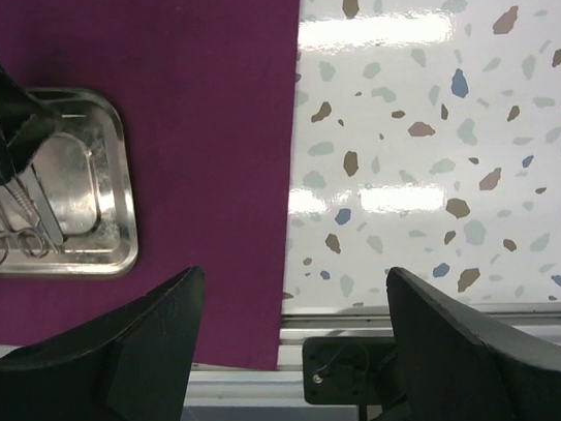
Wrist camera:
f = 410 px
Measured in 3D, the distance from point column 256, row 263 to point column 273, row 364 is 0.106 metres.
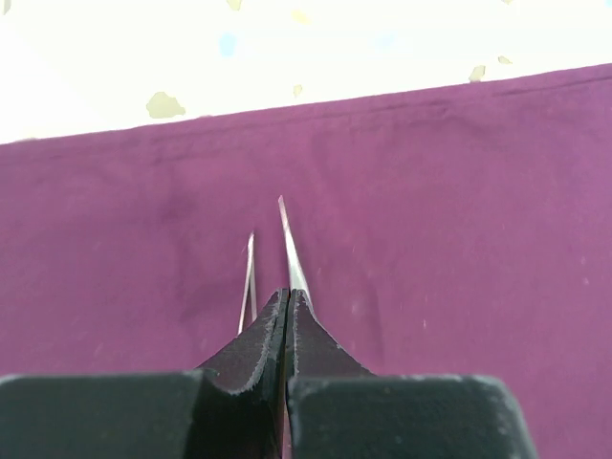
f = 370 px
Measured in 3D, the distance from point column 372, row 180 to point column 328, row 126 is 0.040 metres.
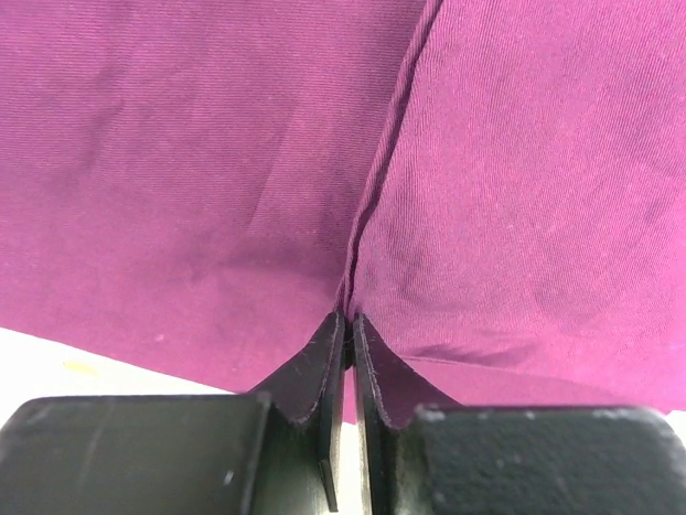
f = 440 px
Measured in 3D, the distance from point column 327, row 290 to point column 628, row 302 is 0.119 metres.
